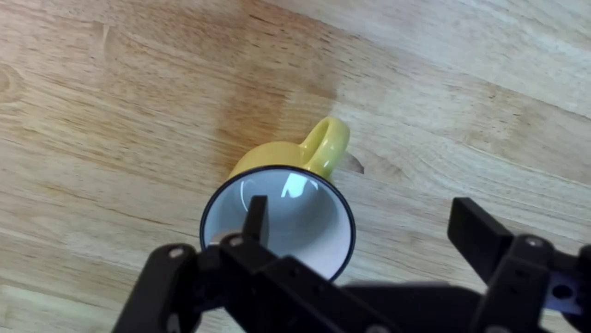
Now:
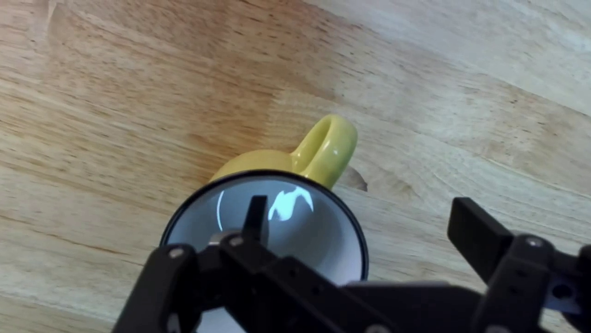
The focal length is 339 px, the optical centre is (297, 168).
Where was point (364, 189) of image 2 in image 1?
[362, 172]
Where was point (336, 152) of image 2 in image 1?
[333, 148]
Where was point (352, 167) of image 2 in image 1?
[351, 154]
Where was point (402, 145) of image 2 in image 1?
[394, 135]
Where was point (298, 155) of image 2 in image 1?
[305, 147]
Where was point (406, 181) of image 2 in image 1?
[397, 165]
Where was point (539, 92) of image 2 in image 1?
[515, 88]
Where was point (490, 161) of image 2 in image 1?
[470, 148]
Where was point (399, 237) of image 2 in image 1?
[391, 211]
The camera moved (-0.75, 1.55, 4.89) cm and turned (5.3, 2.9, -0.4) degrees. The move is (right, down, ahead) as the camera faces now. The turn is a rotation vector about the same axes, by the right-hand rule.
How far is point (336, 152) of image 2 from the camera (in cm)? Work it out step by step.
Same point in image 1: (333, 148)
Lens distortion: small
Corrected for the turn = (333, 148) rotated by (-5.3, -2.9, 0.4) degrees = (316, 180)
Parallax in y = 180 - 152 = 28 px
Pixels from centre = 180 - 168 = 12 px
Depth = (focal length × move down - pixels from centre × move ahead) / parallax = (339 × 1.55 - 12 × 4.89) / 28 = (525.45 - 58.68) / 28 = 466.77 / 28 = 16.7 cm
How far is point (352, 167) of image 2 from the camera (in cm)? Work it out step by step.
Same point in image 1: (351, 154)
Lens distortion: small
Corrected for the turn = (351, 154) rotated by (-5.3, -2.9, 0.4) degrees = (334, 186)
Parallax in y = 186 - 167 = 19 px
Pixels from centre = 186 - 168 = 18 px
Depth = (focal length × move down - pixels from centre × move ahead) / parallax = (339 × 1.55 - 18 × 4.89) / 19 = (525.45 - 88.02) / 19 = 437.43 / 19 = 23.0 cm
